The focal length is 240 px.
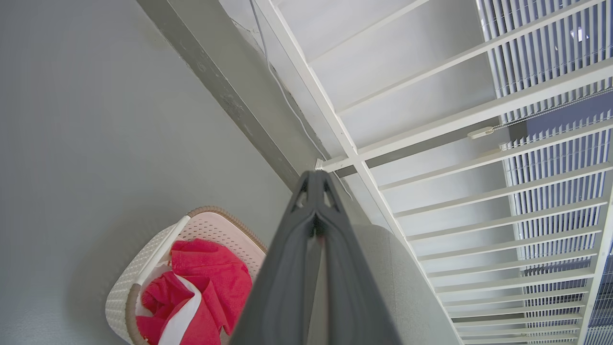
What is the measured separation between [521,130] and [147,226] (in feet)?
3.883

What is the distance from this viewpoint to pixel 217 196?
606mm

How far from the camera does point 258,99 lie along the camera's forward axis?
0.778 meters

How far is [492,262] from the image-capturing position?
1210 mm

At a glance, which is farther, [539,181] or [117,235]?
[539,181]

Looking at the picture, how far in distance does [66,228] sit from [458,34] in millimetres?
1186

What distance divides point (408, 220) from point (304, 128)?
71.3cm

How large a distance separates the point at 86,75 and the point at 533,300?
6.855 feet

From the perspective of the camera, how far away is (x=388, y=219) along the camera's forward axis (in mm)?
1087

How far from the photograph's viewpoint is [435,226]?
3.888 ft

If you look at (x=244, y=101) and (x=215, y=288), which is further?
(x=244, y=101)

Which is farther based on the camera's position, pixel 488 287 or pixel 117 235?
pixel 488 287

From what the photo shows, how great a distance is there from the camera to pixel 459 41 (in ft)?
2.747

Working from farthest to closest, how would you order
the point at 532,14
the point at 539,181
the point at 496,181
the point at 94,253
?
the point at 496,181, the point at 539,181, the point at 532,14, the point at 94,253

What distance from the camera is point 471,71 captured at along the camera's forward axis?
0.890 metres

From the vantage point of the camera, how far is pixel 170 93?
583mm

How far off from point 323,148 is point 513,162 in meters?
0.761

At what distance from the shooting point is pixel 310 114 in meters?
1.101

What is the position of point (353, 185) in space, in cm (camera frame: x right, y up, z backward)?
(24.9, -10.9, -123.7)

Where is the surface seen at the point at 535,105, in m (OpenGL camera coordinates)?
(0.796, 0.203, -0.775)

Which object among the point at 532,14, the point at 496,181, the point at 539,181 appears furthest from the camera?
the point at 496,181

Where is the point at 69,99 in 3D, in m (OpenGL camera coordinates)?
(-0.423, 0.115, -0.398)

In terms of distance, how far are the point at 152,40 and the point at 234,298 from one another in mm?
649
